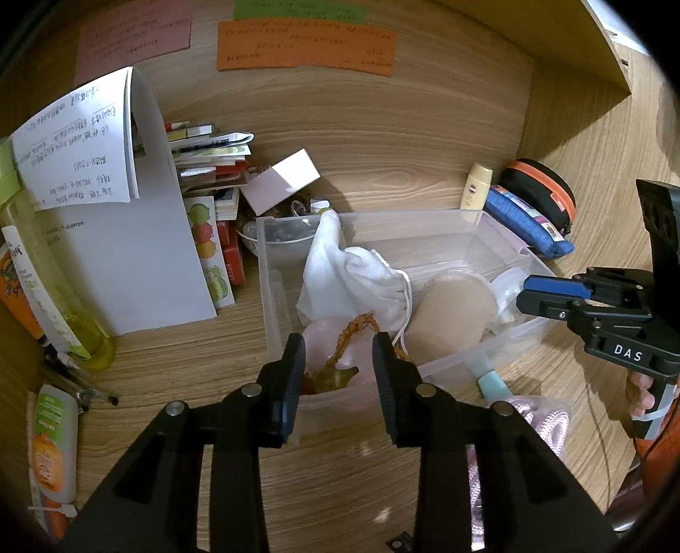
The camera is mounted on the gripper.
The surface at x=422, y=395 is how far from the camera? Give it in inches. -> 3in
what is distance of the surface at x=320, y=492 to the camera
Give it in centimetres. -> 12cm
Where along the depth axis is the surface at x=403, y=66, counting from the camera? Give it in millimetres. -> 247mm
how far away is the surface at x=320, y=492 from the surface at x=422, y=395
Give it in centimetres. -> 12cm
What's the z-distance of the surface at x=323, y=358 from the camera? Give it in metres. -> 0.14m
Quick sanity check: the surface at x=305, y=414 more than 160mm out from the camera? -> no
